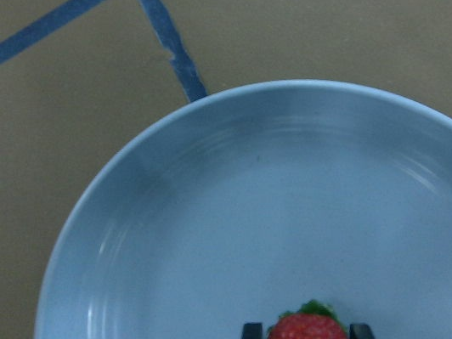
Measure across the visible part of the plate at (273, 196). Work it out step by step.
Actual size ≈ 9.0 cm
Opposite edges: (289, 81), (289, 308)
Size in pixels = 308 - 81 = 227 px
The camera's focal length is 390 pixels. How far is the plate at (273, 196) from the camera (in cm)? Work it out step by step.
Depth = focal length × actual size / size in pixels = 390 × 9.0 / 227 = 15.5 cm
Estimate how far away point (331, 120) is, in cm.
14.9
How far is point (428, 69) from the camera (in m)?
0.156
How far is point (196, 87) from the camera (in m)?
0.172
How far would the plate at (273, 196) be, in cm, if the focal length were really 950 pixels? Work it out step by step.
Depth = focal length × actual size / size in pixels = 950 × 9.0 / 227 = 37.7 cm
